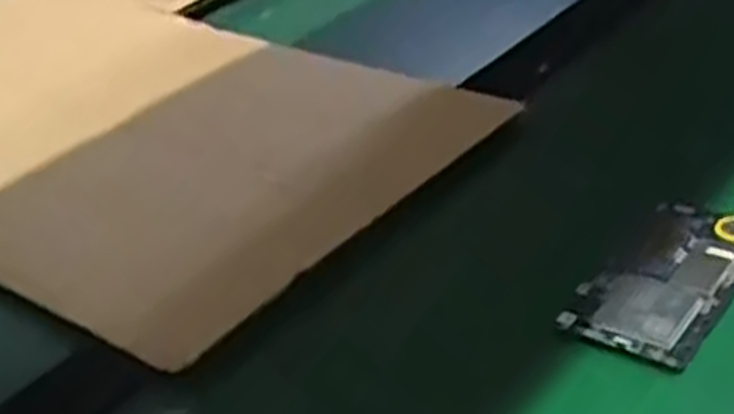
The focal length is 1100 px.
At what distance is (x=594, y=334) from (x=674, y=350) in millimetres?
38

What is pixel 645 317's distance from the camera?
0.512 m

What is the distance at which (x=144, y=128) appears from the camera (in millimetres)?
746

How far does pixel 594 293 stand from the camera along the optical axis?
1.779ft

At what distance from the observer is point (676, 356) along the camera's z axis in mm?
495

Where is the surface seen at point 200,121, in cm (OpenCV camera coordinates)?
(-11.2, -5.8, 75.6)

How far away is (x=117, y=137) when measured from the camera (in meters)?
0.736

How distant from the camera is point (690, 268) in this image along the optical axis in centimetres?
55.1

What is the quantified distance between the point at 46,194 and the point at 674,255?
387 millimetres

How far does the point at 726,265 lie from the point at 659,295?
0.047 meters

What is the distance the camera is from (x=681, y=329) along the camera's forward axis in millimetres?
504

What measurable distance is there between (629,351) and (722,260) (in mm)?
86

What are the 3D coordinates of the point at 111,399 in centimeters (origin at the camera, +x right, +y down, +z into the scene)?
(-12.1, 9.1, 53.2)

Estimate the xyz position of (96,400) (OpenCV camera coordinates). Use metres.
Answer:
(-0.129, 0.093, 0.536)

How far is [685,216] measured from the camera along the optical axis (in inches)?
23.15

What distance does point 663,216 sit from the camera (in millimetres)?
596
